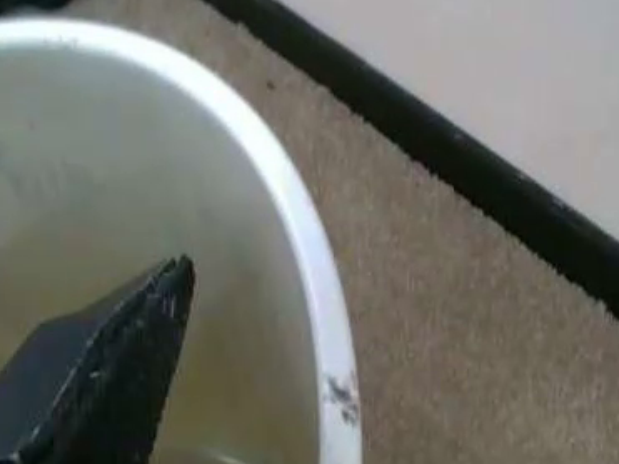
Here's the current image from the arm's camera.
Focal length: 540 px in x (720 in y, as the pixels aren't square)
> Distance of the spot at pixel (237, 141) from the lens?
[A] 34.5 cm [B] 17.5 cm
[B] 17.5 cm
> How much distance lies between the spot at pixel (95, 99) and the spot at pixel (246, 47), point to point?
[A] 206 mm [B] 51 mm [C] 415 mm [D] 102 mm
[C] 415 mm
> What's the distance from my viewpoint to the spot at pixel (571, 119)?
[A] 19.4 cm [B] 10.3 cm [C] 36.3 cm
[C] 36.3 cm
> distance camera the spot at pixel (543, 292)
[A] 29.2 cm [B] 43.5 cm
[B] 43.5 cm
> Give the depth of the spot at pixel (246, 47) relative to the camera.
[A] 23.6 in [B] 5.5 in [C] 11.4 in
[A] 23.6 in
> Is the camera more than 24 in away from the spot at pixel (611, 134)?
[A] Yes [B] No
[B] No
